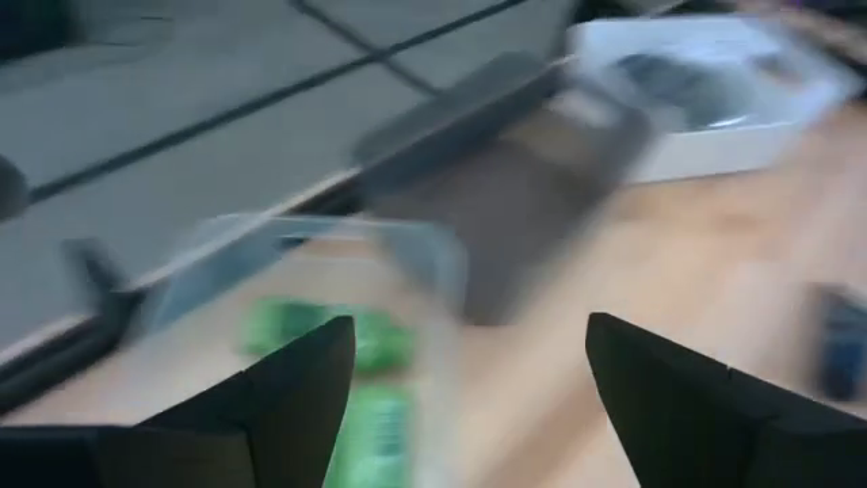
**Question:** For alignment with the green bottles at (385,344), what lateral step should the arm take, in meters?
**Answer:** Around 0.042 m left.

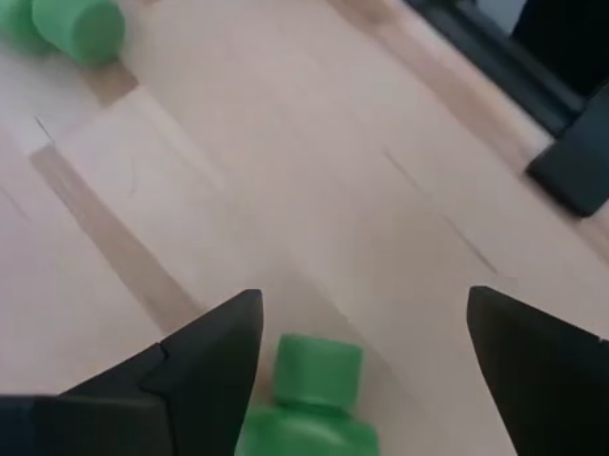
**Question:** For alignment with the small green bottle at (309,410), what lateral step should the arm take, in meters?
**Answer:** Around 0.016 m left.

